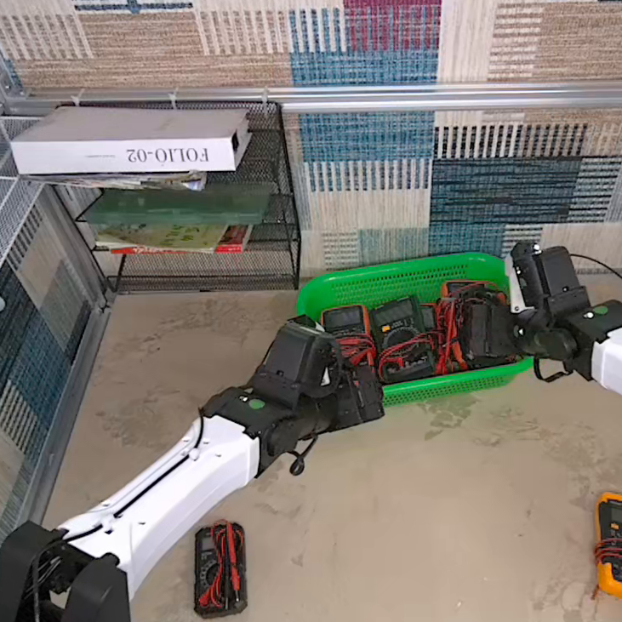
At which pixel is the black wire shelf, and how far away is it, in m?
(237, 228), 1.066 m
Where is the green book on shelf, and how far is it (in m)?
(153, 204), 1.010 m
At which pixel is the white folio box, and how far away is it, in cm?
(138, 139), 82.2 cm
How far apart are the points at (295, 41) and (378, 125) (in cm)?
18.1
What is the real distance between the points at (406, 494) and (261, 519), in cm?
21.4
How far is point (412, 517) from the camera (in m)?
0.941
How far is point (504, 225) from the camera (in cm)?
118.7
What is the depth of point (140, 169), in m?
0.821
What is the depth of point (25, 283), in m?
1.029
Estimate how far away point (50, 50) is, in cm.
90.5
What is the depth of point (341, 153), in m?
1.060
